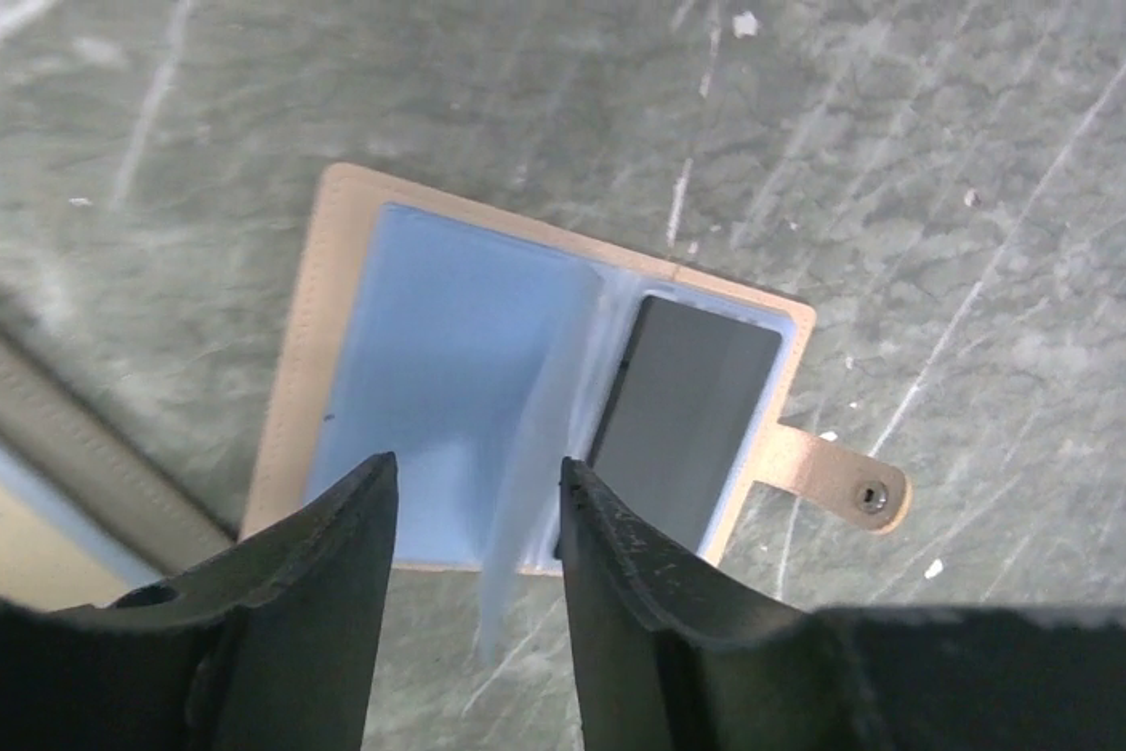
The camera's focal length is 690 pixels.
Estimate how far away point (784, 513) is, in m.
0.26
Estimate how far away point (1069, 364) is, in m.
0.28
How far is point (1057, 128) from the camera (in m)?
0.24
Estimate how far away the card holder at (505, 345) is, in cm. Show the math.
Physical size ≈ 18.0 cm
Edges: (284, 347), (909, 489)
Size in the image = √((909 - 284)² + (489 - 347)²) = 641 px
Distance = focal length · physical size / size in the image = 690 · 18.0 / 641 = 19.4 cm
